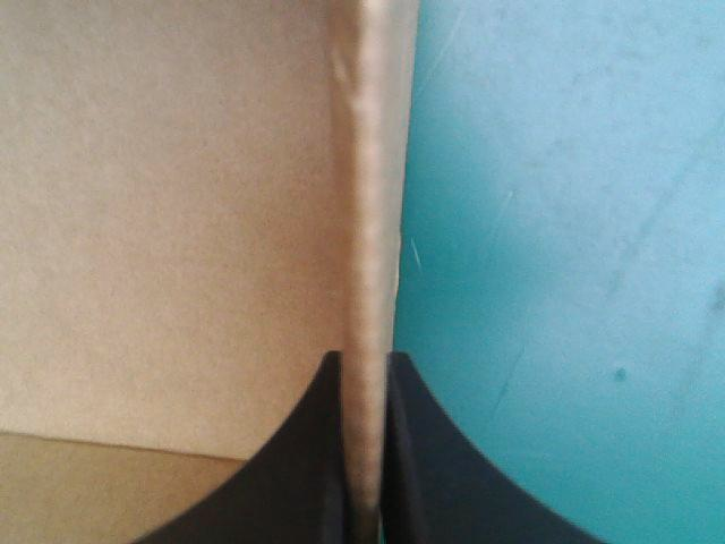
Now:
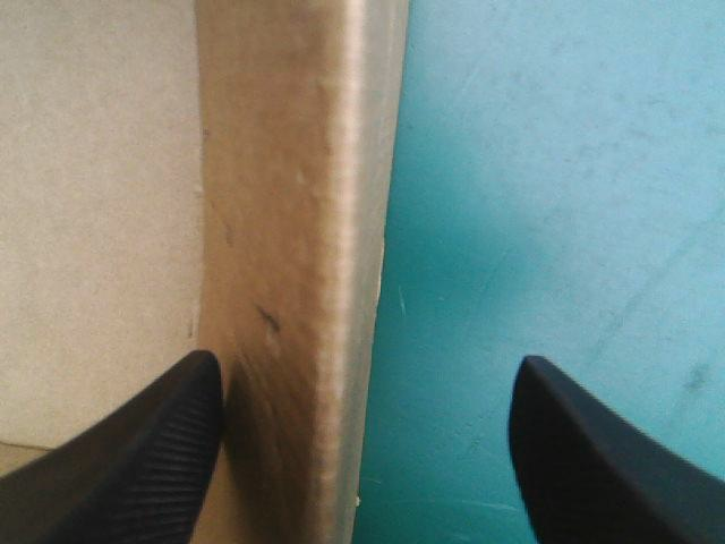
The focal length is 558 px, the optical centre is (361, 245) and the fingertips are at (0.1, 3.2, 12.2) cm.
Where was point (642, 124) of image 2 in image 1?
[632, 43]
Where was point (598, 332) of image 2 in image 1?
[614, 262]
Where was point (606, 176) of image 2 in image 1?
[603, 101]
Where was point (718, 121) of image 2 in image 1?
[708, 31]
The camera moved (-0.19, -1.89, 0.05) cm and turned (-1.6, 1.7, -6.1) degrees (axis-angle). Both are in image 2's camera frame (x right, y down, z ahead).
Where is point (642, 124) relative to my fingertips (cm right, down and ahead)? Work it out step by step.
Match in image 1: (632, 43)
Lens distortion: small
With the camera's turn undone = (632, 43) rotated by (1.6, -1.7, 6.1) degrees = (635, 57)
Shift in y = 57 - 124 = -67 px
Pixels from centre = 57 - 245 = -188 px
Depth = (focal length × move down - pixels from centre × move ahead) / shift = (558 × (-1.89) - (-188) × 0.05) / (-67) = (-1054.62 - (-9.4)) / (-67) = -1045.22 / (-67) = 15.6 cm
Right of the camera = (x - centre x) × depth / focal length = (642 - 361) × 15.6 / 558 = 7.9 cm
Down from the camera = (y - centre y) × depth / focal length = (124 - 245) × 15.6 / 558 = -3.4 cm
From the fingertips = (right, down, depth) - fingertips = (7.9, -3.4, 15.6) - (0.1, 3.2, 12.2) = (7.8, -6.6, 3.4) cm
Would the fingertips close on that exact spot? no
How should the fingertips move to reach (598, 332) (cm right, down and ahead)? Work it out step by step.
Match in image 1: (614, 262)
Lens distortion: small
With the camera's turn undone = (614, 262) rotated by (1.6, -1.7, 6.1) degrees = (592, 272)
Shift in y = 272 - 332 = -60 px
Pixels from centre = 272 - 245 = 27 px
Depth = (focal length × move down - pixels from centre × move ahead) / shift = (558 × (-1.89) - 27 × 0.05) / (-60) = (-1054.62 - 1.35) / (-60) = -1055.97 / (-60) = 17.6 cm
Right of the camera = (x - centre x) × depth / focal length = (598 - 361) × 17.6 / 558 = 7.5 cm
Down from the camera = (y - centre y) × depth / focal length = (332 - 245) × 17.6 / 558 = 2.7 cm
From the fingertips = (right, down, depth) - fingertips = (7.5, 2.7, 17.6) - (0.1, 3.2, 12.2) = (7.4, -0.5, 5.4) cm
Would the fingertips close on that exact spot? no
